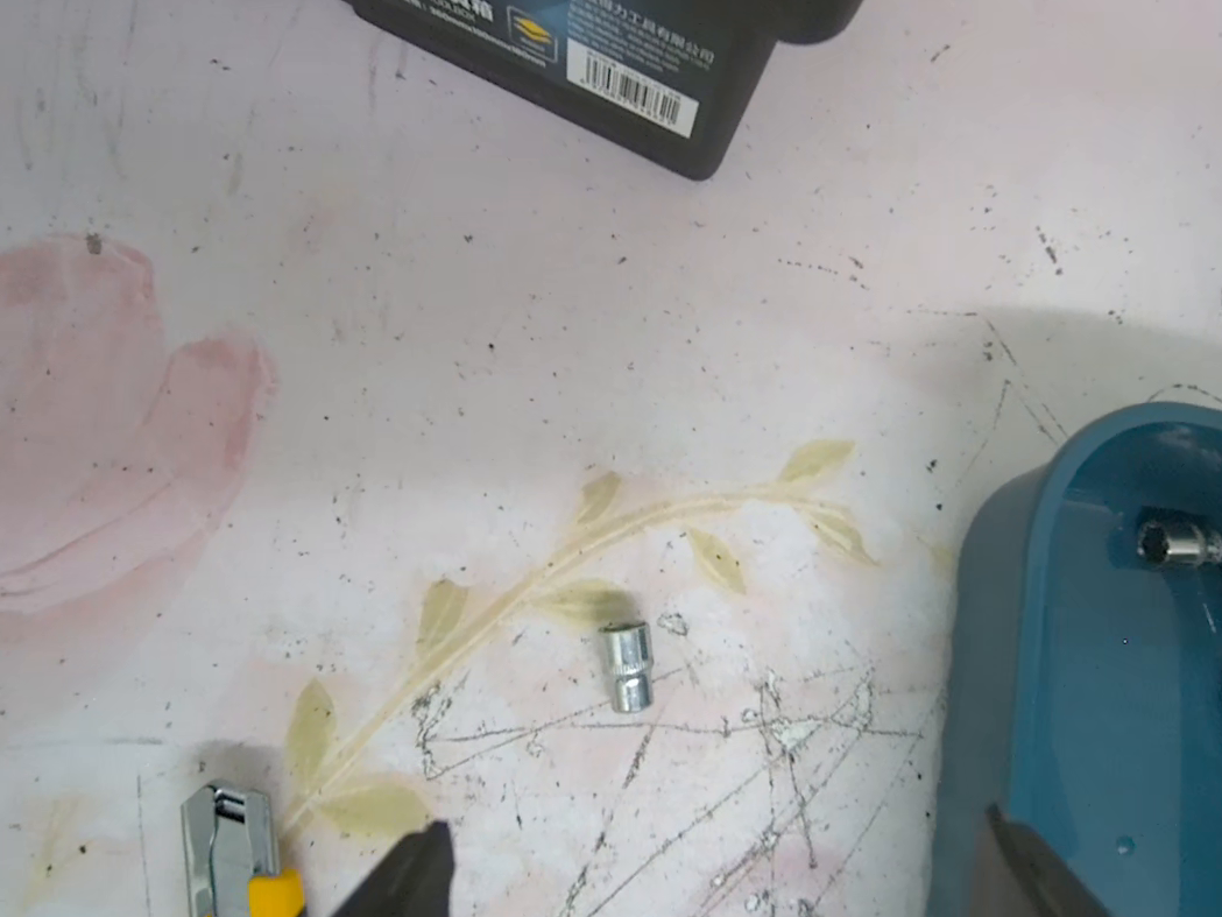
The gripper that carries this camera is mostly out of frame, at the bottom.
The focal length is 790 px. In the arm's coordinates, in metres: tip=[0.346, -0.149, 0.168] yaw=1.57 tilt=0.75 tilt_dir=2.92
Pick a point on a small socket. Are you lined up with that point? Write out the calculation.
Small socket: pixel (623, 667)
Spot straight below the gripper: (620, 745)
Offset right in the image: about 0.000 m
Offset up in the image: about 0.022 m
Image right, in the arm's axes = (cos(yaw), sin(yaw)) = (cos(1.57), sin(1.57)) = (0.001, 1.000)
Image up, in the arm's axes = (-sin(yaw), cos(yaw)) = (-1.000, 0.001)
Move = offset right * image right + offset up * image up = 0.000 * (0.001, 1.000) + 0.022 * (-1.000, 0.001) = (-0.022, 0.000) m
Goal = tip + move = (0.346, -0.149) + (-0.022, 0.000) = (0.324, -0.149) m
Length of the move = sqrt((-0.022)^2 + 0.000^2) = 0.022 m
Lined up (within 0.02 m)? 0.022 >= 0.02, so no
